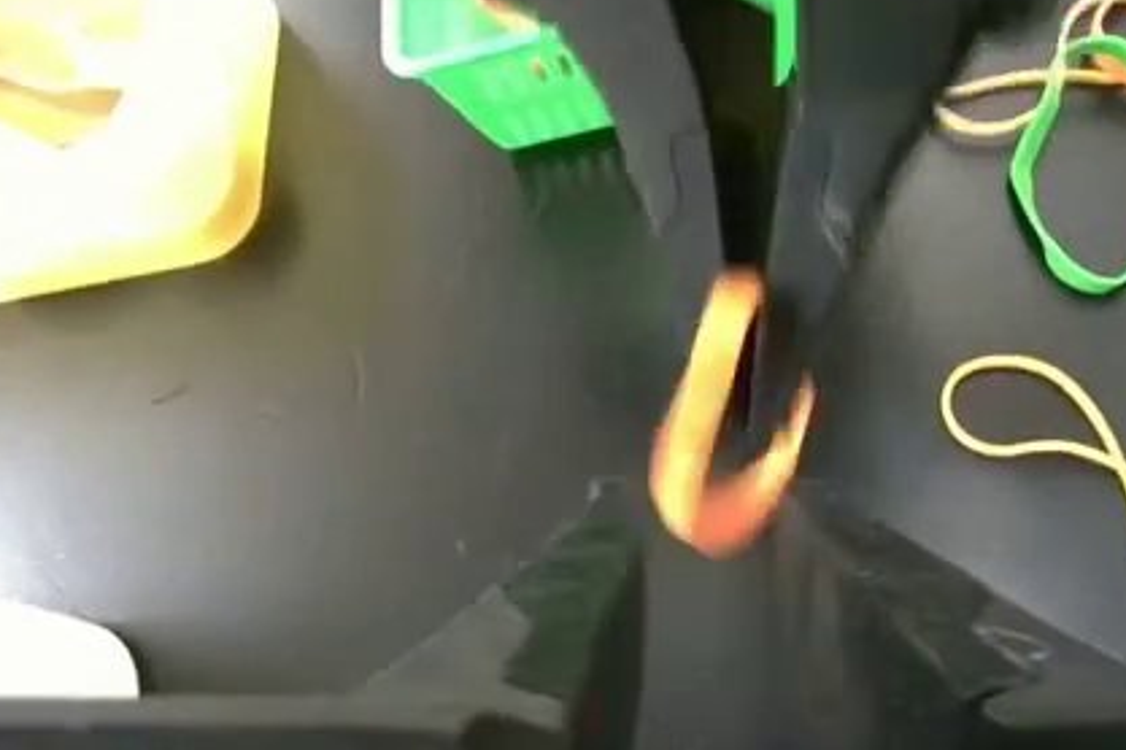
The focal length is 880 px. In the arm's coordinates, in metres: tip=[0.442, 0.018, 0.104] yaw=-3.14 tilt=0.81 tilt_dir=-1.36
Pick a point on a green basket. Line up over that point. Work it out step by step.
Green basket: pixel (508, 76)
Where the gripper would land: (775, 635)
Gap right in the picture ≈ -0.056 m
Gap up in the picture ≈ 0.135 m
Picture right, in the arm's axes = (cos(yaw), sin(yaw)) = (cos(-3.14), sin(-3.14)) = (-1.000, -0.002)
Picture up, in the arm's axes = (-sin(yaw), cos(yaw)) = (0.002, -1.000)
Move = gap right × picture right + gap up × picture up = -0.056 × (-1.000, -0.002) + 0.135 × (0.002, -1.000) = (0.056, -0.135) m
New position = tip + move = (0.442, 0.018) + (0.056, -0.135) = (0.498, -0.117) m
Distance to move = √(0.056² + (-0.135)²) = 0.146 m
Lined up to begin with (within 0.02 m)? 0.146 ≥ 0.02, so no
